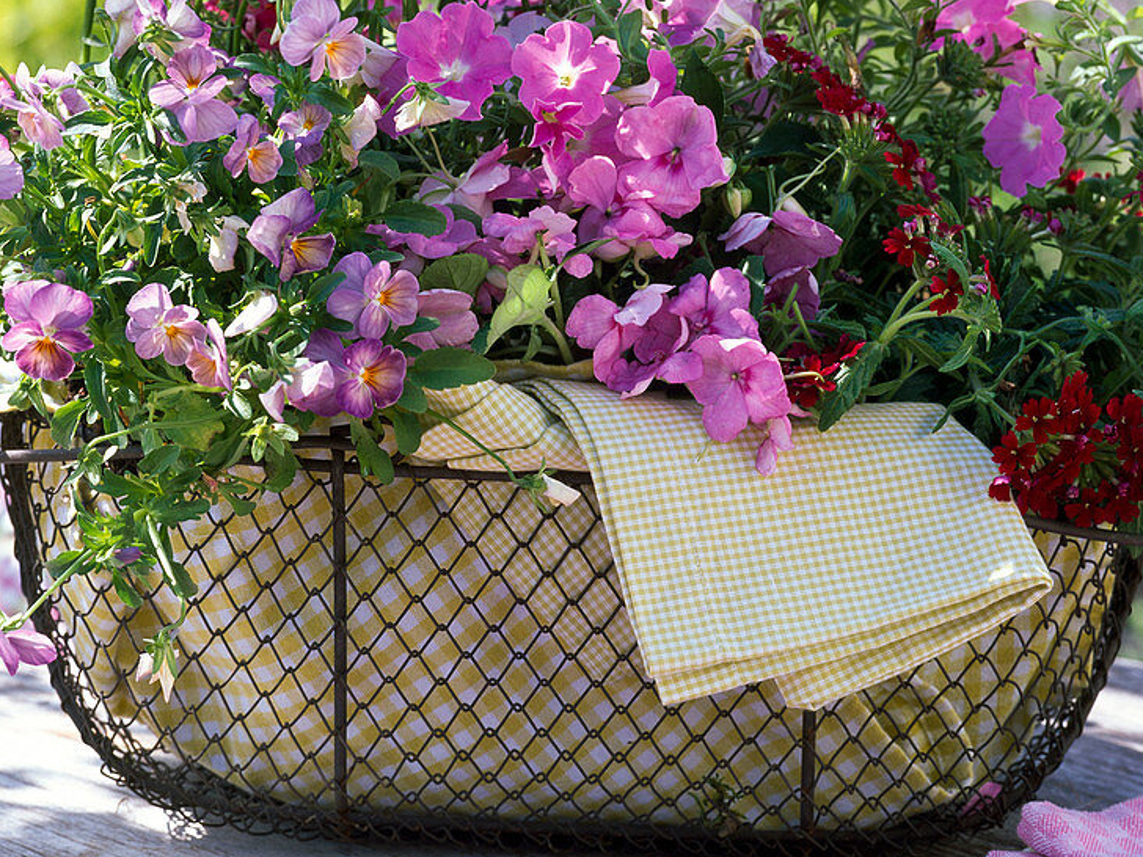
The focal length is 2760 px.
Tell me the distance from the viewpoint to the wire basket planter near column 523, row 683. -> roughly 38.0 inches
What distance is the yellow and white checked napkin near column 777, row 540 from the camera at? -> roughly 36.6 inches
